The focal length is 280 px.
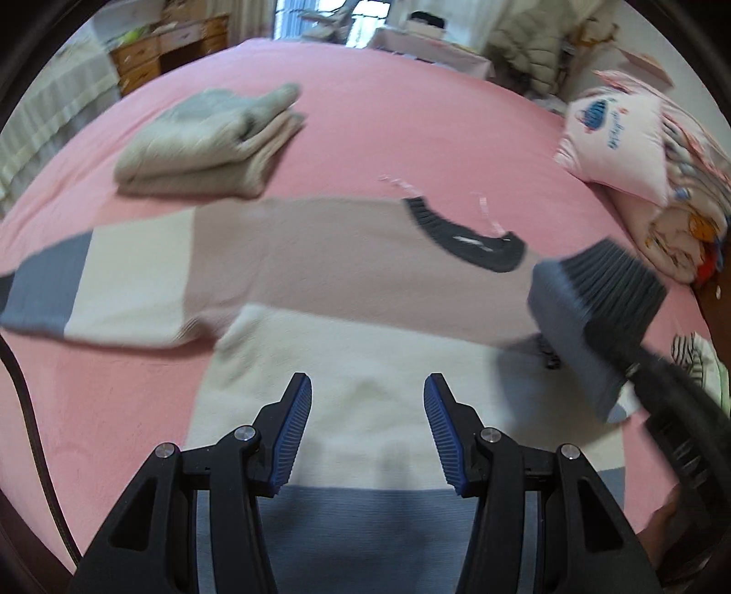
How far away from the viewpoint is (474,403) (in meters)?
0.213

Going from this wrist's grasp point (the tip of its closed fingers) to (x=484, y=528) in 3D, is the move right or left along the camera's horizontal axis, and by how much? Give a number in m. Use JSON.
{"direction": "right", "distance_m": 0.026}

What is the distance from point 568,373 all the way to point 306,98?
62.6 centimetres

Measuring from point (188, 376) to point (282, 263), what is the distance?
0.409ft

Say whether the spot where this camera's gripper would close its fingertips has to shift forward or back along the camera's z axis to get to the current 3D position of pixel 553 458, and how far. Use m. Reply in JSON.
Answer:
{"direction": "back", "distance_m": 0.066}

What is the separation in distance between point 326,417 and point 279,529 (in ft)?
0.292

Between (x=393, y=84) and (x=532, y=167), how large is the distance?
42.1 centimetres

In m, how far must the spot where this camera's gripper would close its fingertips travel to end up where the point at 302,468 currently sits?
0.089

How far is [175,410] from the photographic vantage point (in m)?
0.164

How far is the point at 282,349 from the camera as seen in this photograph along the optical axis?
200mm

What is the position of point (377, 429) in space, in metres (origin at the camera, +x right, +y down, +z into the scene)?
(0.010, 0.085, 0.189)

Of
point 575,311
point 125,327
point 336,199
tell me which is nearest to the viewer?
point 575,311

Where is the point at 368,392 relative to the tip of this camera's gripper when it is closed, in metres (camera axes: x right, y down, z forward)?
(0.003, 0.025, 0.070)

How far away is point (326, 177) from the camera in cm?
32.0

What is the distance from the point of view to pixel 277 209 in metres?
0.270

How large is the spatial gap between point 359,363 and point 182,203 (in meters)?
0.271

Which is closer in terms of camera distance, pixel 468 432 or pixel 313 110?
pixel 468 432

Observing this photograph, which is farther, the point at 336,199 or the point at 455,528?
the point at 336,199

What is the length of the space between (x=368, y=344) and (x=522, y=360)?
6.18 inches

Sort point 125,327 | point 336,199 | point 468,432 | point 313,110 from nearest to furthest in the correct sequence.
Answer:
point 468,432
point 125,327
point 336,199
point 313,110

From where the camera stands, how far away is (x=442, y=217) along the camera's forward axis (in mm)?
323

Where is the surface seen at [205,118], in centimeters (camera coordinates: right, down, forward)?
(-20.4, -24.6, 25.6)

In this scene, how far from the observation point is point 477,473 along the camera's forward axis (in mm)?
64

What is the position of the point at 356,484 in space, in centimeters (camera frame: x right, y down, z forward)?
(-0.5, 11.8, 16.7)

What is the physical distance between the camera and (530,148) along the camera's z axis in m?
0.575

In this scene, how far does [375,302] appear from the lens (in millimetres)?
241

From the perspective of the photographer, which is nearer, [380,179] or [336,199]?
[336,199]
